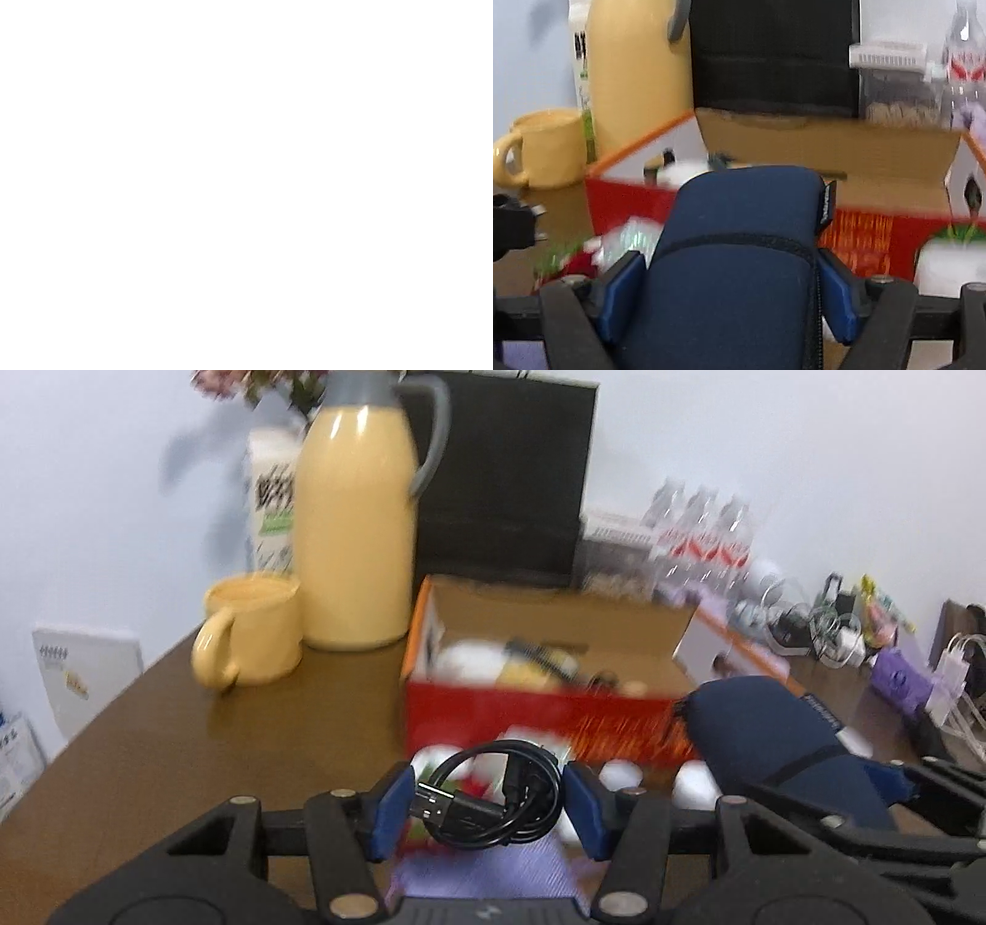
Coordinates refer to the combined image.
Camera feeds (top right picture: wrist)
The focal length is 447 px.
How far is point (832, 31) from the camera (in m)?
0.56
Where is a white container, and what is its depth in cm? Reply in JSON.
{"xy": [975, 271], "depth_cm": 18.0}
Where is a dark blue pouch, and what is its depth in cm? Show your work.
Location: (736, 260)
Opposite edges: (645, 273), (817, 276)
Span in pixels = √((817 - 645)² + (276 - 273)²) = 172 px
True span ≈ 4.6 cm
Distance = focal length × true span / span in pixels = 447 × 4.6 / 172 = 12.0 cm
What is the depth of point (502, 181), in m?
0.47
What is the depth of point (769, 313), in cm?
10.1
